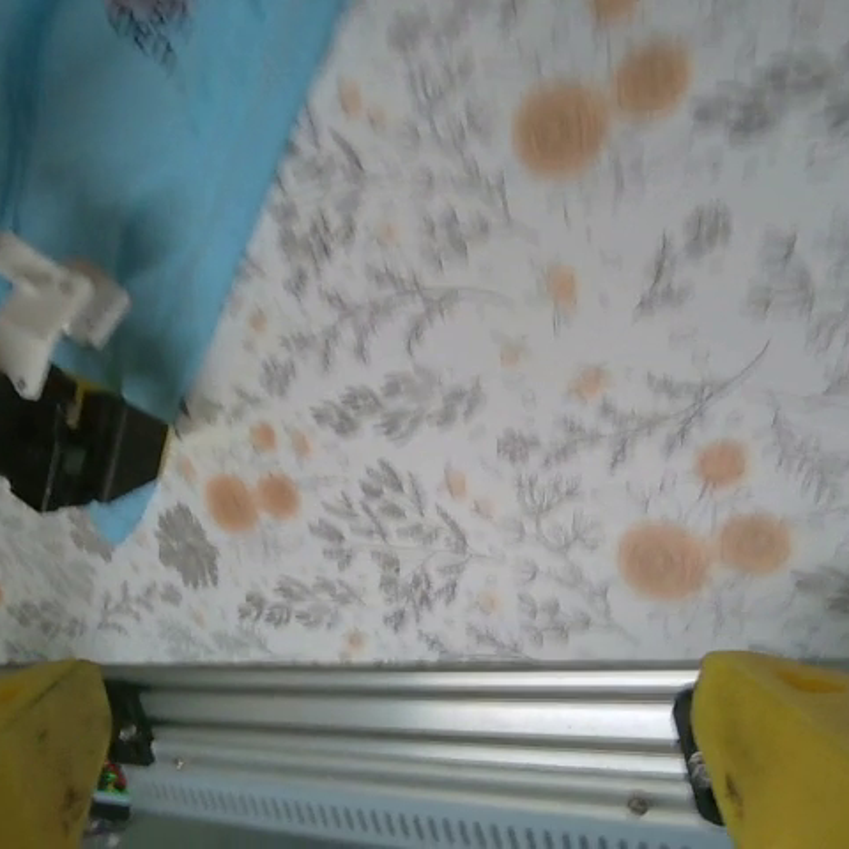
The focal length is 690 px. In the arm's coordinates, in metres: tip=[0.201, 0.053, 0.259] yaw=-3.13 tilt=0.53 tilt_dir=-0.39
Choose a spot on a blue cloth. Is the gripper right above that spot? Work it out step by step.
Blue cloth: pixel (126, 128)
Going straight down, the gripper lands at: (660, 385)
Offset right in the picture: about -0.306 m
Offset up in the picture: about 0.136 m
Picture right, in the arm's axes = (cos(yaw), sin(yaw)) = (cos(-3.13), sin(-3.13)) = (-1.000, -0.012)
Picture up, in the arm's axes = (-sin(yaw), cos(yaw)) = (0.012, -1.000)
Move = offset right * picture right + offset up * picture up = -0.306 * (-1.000, -0.012) + 0.136 * (0.012, -1.000) = (0.308, -0.132) m
Goal = tip + move = (0.201, 0.053) + (0.308, -0.132) = (0.509, -0.079) m
Distance to move = sqrt(0.308^2 + (-0.132)^2) = 0.335 m
Lined up (within 0.02 m)? 0.335 >= 0.02, so no
